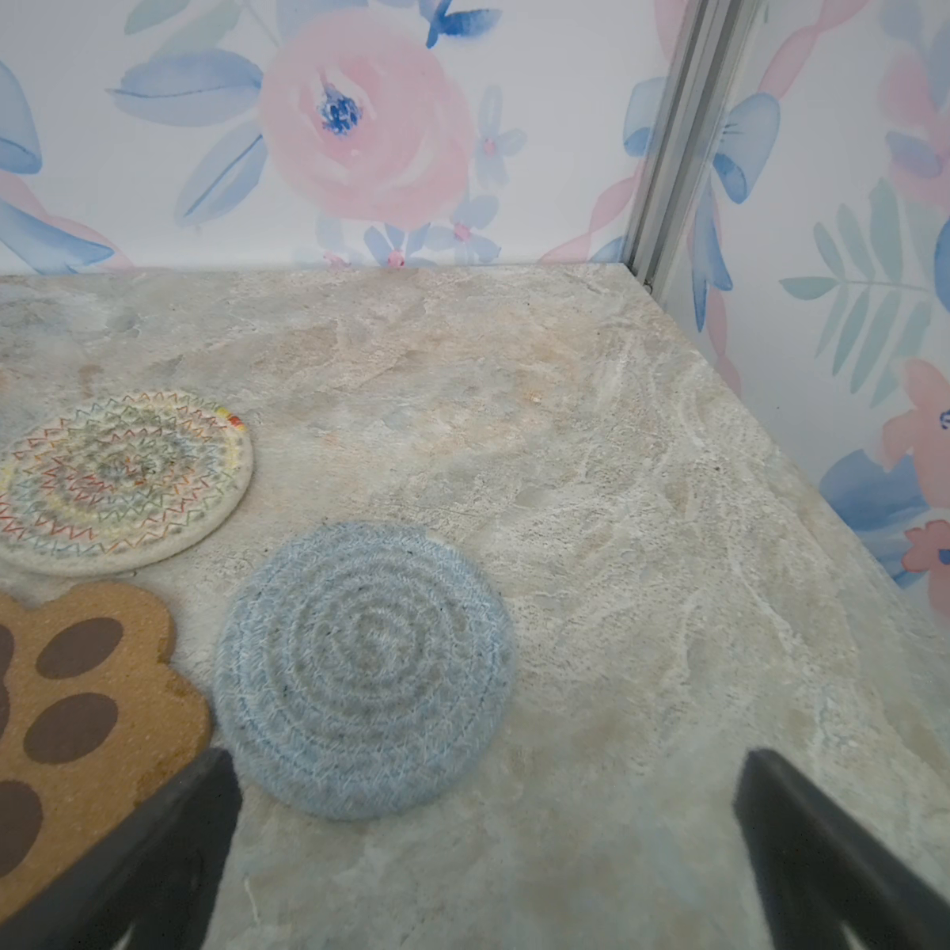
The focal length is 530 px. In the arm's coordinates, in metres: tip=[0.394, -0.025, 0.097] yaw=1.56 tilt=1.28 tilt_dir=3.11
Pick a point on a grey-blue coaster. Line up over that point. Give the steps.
Grey-blue coaster: pixel (367, 638)
Spot straight below the gripper: (453, 893)
Offset right in the image ≈ -0.035 m
Offset up in the image ≈ 0.070 m
Image right, in the arm's axes = (cos(yaw), sin(yaw)) = (cos(1.56), sin(1.56)) = (0.011, 1.000)
Image up, in the arm's axes = (-sin(yaw), cos(yaw)) = (-1.000, 0.011)
Move = offset right * image right + offset up * image up = -0.035 * (0.011, 1.000) + 0.070 * (-1.000, 0.011) = (-0.070, -0.034) m
Target = tip + move = (0.394, -0.025) + (-0.070, -0.034) = (0.324, -0.059) m
Length of the move = sqrt((-0.070)^2 + (-0.034)^2) = 0.078 m
Already lined up (within 0.02 m)? 0.078 >= 0.02, so no
